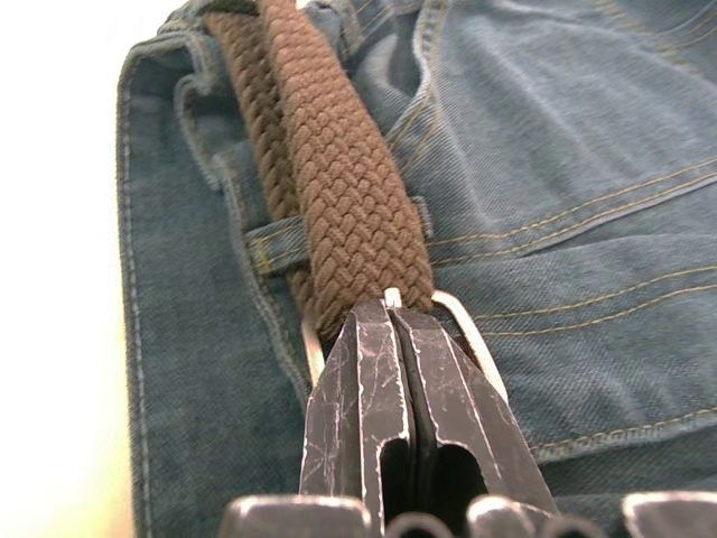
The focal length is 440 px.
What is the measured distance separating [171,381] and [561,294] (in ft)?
0.366

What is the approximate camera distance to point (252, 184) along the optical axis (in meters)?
0.131

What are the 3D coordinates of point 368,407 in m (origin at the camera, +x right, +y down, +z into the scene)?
(0.001, 0.020, 0.062)

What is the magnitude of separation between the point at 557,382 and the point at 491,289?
0.102ft

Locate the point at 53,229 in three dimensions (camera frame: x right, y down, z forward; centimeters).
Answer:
(-8.3, -1.1, 11.7)

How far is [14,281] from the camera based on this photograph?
108 mm

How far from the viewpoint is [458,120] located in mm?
181

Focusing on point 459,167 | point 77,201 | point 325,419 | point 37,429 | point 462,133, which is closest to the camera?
point 325,419

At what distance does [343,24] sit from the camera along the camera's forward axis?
0.606 ft

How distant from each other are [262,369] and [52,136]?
0.100 meters

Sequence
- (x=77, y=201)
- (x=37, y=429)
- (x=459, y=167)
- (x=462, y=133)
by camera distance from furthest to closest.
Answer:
(x=462, y=133), (x=459, y=167), (x=77, y=201), (x=37, y=429)

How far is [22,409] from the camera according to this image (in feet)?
0.306

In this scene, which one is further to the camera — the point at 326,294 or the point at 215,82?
the point at 215,82

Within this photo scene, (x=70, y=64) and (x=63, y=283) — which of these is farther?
(x=70, y=64)

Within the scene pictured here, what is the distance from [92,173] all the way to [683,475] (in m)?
0.177

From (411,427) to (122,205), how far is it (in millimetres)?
106

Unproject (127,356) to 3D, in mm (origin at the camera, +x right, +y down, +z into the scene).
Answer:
(-56, 21, 105)

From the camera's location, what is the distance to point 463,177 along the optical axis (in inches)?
5.84

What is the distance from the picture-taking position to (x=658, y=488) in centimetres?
10.3

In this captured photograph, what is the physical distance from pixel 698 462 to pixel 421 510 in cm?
8.6

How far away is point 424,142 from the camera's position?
145mm

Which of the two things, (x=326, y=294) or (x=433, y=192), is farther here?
(x=433, y=192)

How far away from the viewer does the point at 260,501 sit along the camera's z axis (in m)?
0.048
